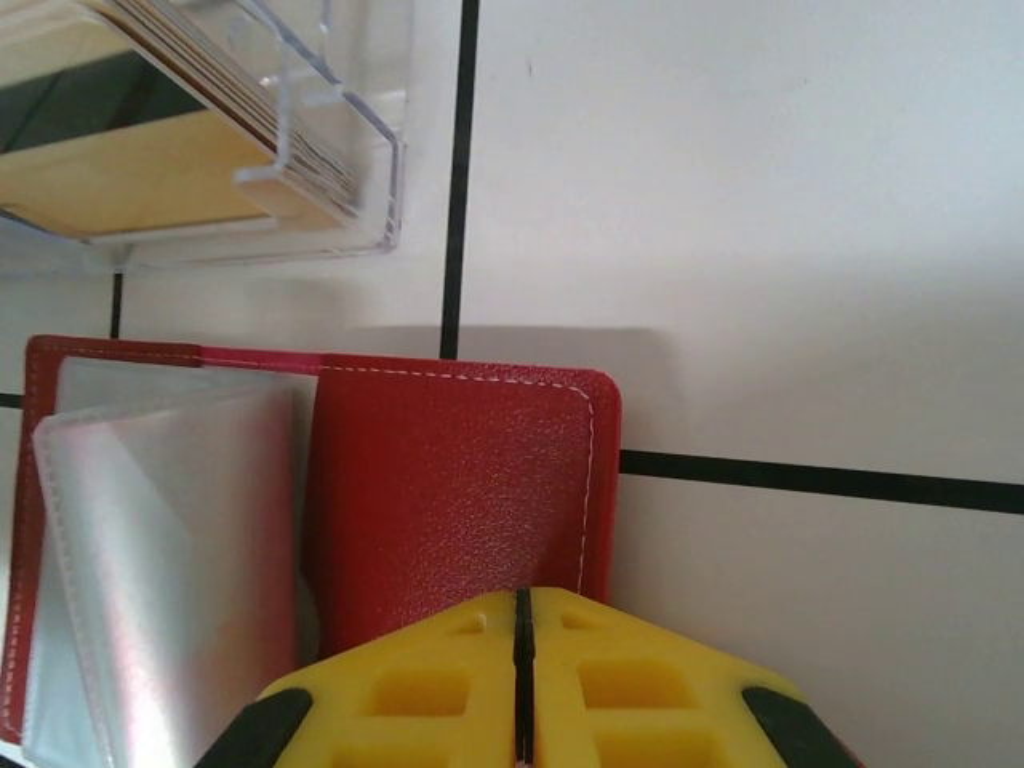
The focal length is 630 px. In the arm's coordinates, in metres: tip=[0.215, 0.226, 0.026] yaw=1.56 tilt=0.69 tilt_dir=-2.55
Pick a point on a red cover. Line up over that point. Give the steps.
Red cover: at (464, 479)
Going straight down, the gripper lands at: (566, 598)
Offset right in the image ≈ -0.011 m
Offset up in the image ≈ 0.022 m
Image right, in the arm's axes = (cos(yaw), sin(yaw)) = (cos(1.56), sin(1.56)) = (0.011, 1.000)
Image up, in the arm's axes = (-sin(yaw), cos(yaw)) = (-1.000, 0.011)
Move = offset right × image right + offset up × image up = -0.011 × (0.011, 1.000) + 0.022 × (-1.000, 0.011) = (-0.022, -0.011) m
Target = tip + move = (0.215, 0.226) + (-0.022, -0.011) = (0.193, 0.215) m
Length of the move = √((-0.022)² + (-0.011)²) = 0.025 m
Lined up to begin with (within 0.02 m)? 0.025 ≥ 0.02, so no
